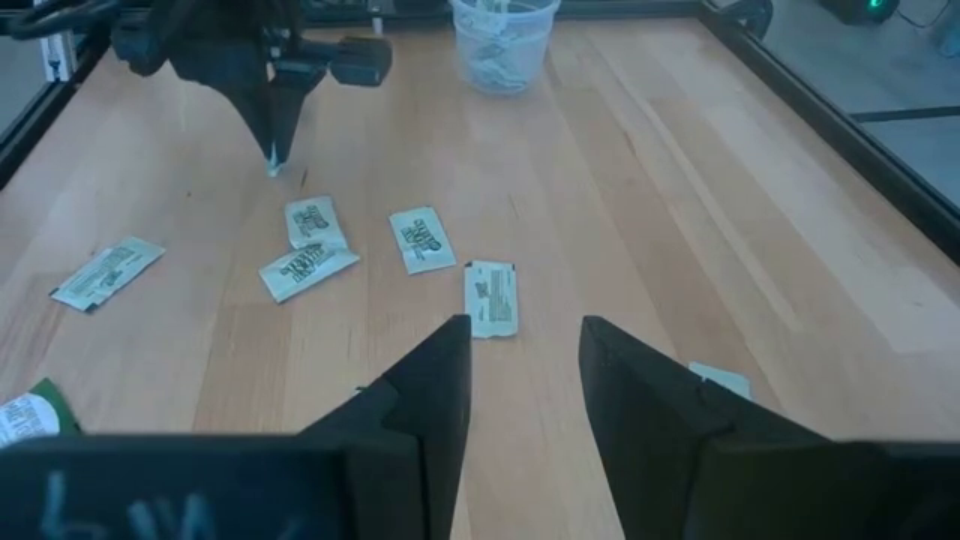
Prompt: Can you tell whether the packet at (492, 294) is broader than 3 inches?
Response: no

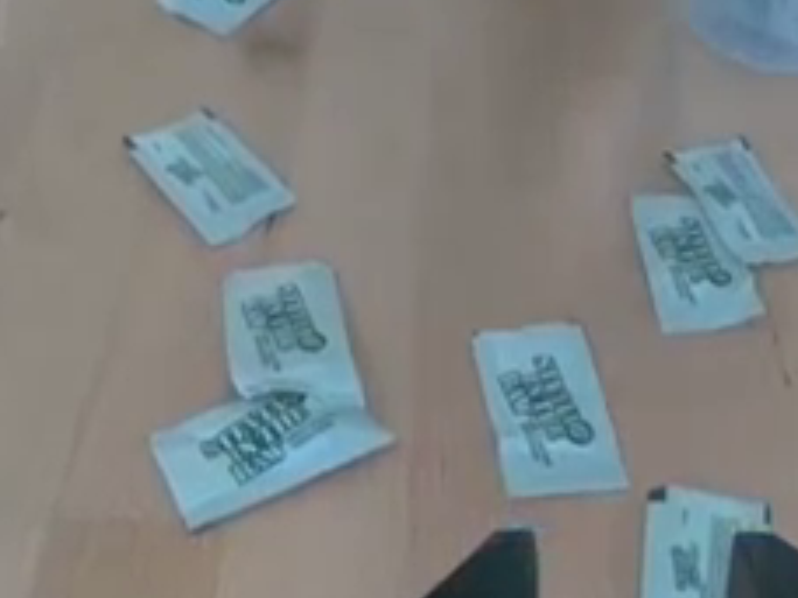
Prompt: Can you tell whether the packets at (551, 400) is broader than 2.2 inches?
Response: no

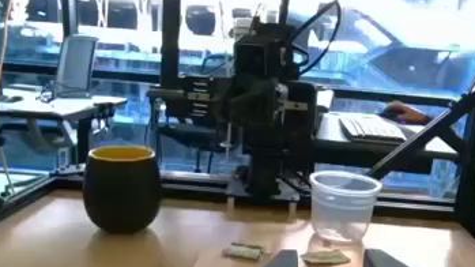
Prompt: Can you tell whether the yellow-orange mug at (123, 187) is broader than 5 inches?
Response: no

